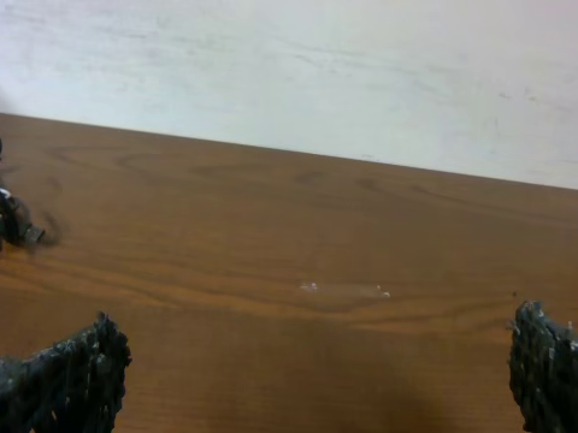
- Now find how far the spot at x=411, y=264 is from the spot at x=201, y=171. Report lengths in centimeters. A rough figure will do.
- 29 centimeters
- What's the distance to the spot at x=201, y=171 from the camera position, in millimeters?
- 526 millimeters
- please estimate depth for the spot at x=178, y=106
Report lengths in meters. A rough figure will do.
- 0.59 meters
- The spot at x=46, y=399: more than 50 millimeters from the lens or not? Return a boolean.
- True
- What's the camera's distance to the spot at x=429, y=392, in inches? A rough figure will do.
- 11 inches
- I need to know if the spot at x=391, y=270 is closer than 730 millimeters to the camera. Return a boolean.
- True
